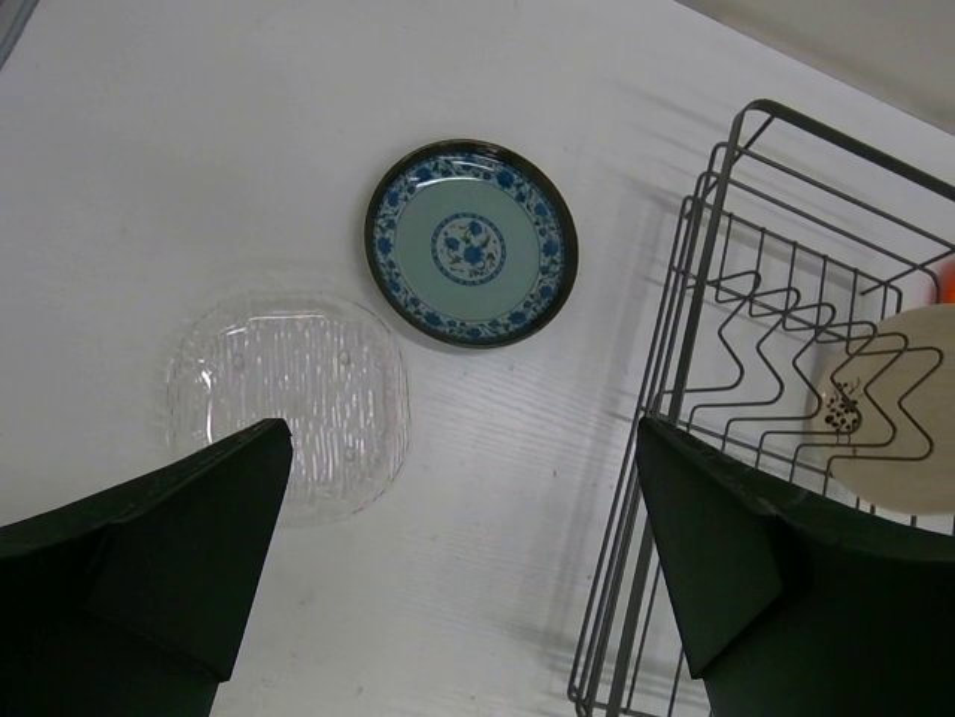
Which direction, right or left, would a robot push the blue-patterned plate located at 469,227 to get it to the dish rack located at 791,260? right
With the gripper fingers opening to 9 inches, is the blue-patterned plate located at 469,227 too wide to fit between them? Nope.
